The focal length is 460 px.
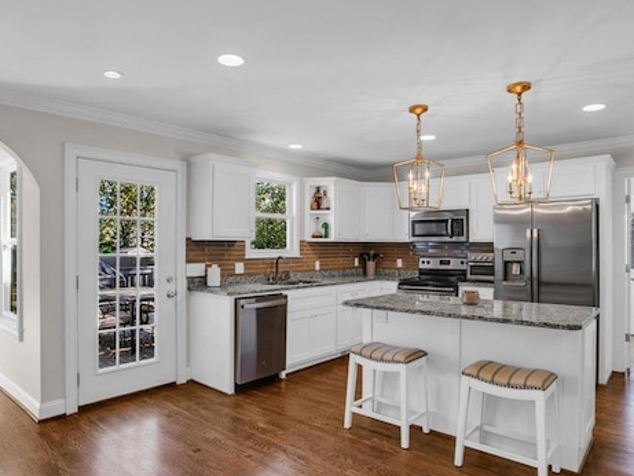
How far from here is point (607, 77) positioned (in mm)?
3096

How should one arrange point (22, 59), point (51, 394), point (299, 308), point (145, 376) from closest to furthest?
point (22, 59) < point (51, 394) < point (145, 376) < point (299, 308)

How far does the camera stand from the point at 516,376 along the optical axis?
8.62 feet

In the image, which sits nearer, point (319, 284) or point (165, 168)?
point (165, 168)

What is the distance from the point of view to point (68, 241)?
11.5ft

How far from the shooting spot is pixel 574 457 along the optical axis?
273 centimetres

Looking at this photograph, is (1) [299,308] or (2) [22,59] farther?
(1) [299,308]

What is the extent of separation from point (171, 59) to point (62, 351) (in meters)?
2.37

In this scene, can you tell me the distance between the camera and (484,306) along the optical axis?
3258 mm

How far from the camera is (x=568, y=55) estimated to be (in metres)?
2.72

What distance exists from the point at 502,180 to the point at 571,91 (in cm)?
192

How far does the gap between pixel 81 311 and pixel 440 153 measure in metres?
4.20

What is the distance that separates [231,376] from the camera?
403 centimetres

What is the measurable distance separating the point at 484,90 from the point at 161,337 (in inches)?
132

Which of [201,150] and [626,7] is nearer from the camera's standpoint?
[626,7]

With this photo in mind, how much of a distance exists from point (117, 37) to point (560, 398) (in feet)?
10.6

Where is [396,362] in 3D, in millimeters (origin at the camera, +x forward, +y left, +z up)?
(3003, -510, -805)

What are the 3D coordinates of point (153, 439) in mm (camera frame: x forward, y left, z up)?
(3049, 1111, -1365)

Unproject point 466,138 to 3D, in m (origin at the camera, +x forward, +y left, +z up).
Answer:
(4.79, -1.51, 1.01)

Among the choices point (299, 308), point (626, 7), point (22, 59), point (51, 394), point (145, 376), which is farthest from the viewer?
point (299, 308)

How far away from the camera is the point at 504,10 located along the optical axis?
2.19 metres

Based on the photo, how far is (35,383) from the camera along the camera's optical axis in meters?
3.44

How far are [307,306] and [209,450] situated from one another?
2.14m
